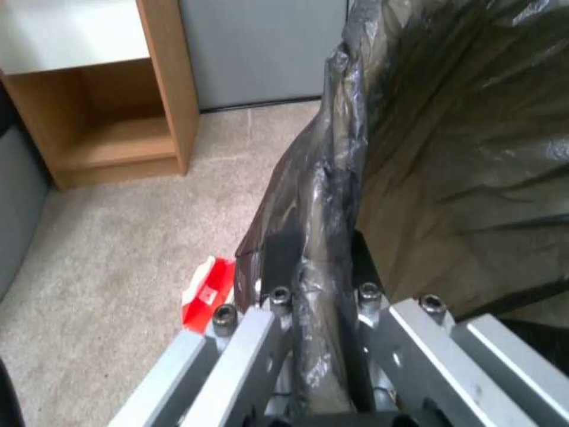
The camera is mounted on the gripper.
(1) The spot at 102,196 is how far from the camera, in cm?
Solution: About 87.9 centimeters
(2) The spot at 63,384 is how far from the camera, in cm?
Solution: About 54.0 centimeters
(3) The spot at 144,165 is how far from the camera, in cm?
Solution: About 92.1 centimeters
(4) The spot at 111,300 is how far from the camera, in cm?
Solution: About 65.4 centimeters
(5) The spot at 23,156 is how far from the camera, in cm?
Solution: About 79.0 centimeters
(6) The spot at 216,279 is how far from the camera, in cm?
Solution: About 63.1 centimeters
